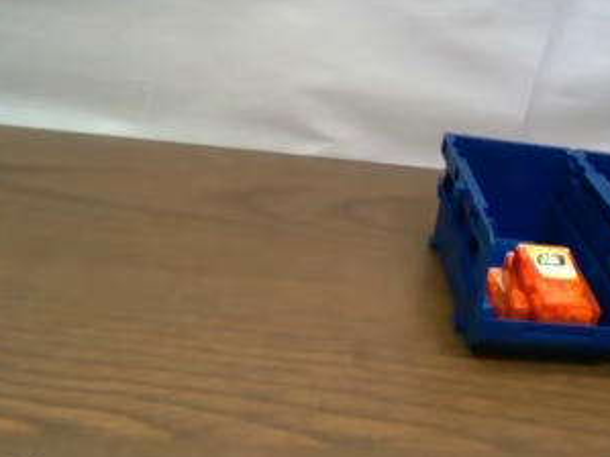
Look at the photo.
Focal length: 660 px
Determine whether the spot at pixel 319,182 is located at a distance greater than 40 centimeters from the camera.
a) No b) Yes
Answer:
b
